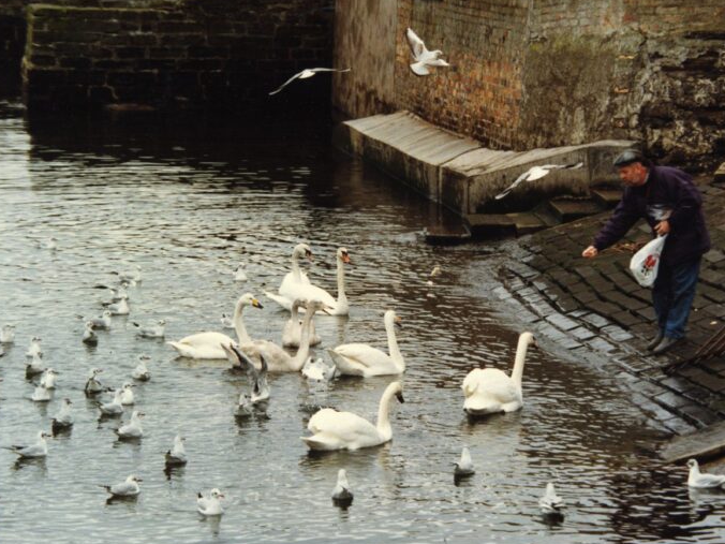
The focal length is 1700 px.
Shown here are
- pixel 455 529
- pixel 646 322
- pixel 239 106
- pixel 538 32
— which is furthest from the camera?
pixel 239 106

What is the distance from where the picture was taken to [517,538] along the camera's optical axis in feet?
35.3

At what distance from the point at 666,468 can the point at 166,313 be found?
21.3 feet

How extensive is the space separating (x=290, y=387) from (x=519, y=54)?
28.7 ft

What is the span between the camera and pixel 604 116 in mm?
20938

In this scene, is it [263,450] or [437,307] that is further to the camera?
[437,307]

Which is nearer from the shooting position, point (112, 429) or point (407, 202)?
point (112, 429)

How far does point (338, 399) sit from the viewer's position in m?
14.2

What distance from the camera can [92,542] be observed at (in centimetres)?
1064

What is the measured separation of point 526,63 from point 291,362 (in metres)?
8.08

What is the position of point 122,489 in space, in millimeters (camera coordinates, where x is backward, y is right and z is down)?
(-11365, -1599, 1453)

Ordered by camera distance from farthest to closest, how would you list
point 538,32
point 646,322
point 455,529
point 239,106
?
1. point 239,106
2. point 538,32
3. point 646,322
4. point 455,529

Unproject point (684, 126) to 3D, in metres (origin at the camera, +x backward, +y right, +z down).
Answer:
(-20.75, 3.92, -1.77)

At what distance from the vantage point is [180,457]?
12133 millimetres

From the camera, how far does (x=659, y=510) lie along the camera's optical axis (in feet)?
36.7

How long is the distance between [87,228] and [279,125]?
11.6 m

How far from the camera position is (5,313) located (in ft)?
55.1

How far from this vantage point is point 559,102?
21374mm

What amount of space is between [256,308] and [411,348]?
91.4 inches

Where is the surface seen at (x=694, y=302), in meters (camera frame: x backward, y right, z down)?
(-15.83, 3.08, 0.28)

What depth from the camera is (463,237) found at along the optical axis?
2044cm

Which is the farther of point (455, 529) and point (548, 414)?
point (548, 414)

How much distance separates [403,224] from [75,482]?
34.2 ft
